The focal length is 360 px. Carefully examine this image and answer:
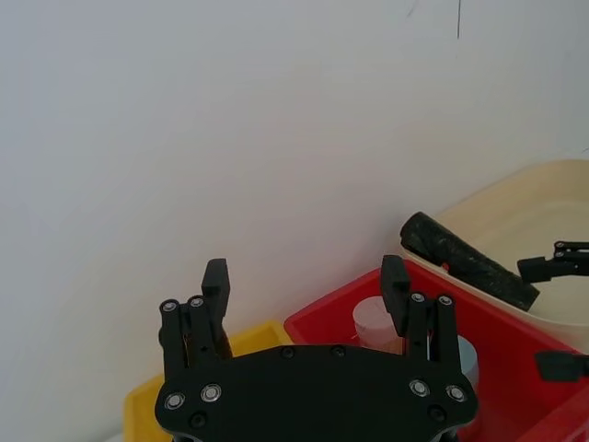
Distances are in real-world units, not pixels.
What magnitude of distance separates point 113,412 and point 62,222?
240mm

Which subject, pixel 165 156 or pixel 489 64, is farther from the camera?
pixel 489 64

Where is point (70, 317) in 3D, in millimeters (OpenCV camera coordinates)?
(-222, 94, 358)

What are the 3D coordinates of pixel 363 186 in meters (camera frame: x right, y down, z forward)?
(0.088, -0.045, 0.459)

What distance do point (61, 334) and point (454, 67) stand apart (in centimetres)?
54.6

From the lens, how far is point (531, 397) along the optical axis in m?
0.325

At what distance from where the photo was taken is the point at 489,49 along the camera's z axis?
1.545ft

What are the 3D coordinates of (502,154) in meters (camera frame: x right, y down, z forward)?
(0.323, -0.105, 0.554)

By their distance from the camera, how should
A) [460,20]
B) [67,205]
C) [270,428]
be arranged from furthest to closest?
[460,20] > [67,205] > [270,428]

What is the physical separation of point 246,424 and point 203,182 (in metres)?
0.297

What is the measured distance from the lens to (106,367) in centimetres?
39.2

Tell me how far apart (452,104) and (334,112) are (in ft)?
0.606

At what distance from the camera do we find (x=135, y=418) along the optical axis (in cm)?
36.0

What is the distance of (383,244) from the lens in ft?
1.644

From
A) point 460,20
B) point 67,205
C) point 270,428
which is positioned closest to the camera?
point 270,428

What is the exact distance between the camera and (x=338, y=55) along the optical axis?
0.385m

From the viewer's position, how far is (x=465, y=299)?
14.65 inches

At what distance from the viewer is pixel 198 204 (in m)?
0.373

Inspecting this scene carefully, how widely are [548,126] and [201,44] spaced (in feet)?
1.822

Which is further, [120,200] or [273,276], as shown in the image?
[273,276]

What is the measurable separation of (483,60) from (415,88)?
0.116 m

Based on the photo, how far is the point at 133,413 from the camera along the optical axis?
36.2 cm

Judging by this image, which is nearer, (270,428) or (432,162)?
(270,428)
